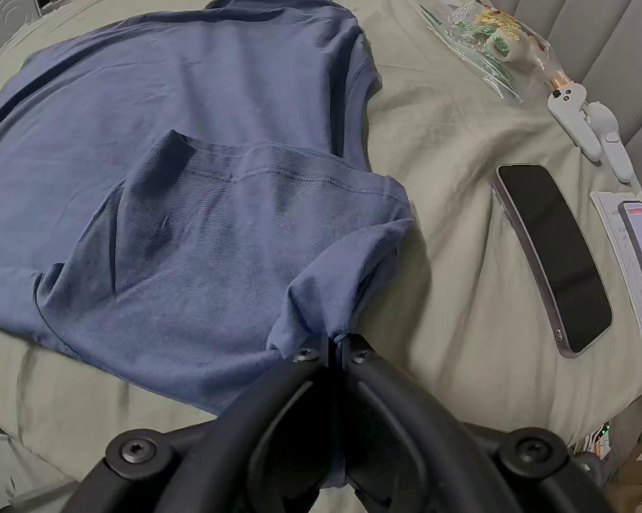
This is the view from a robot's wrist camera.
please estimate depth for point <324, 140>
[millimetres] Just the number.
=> 179
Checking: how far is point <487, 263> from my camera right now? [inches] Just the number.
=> 6.4
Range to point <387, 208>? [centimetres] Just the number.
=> 14.9
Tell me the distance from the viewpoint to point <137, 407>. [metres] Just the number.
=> 0.115
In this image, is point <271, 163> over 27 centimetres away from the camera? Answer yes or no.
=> No
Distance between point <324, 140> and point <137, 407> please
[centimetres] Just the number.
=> 20.1
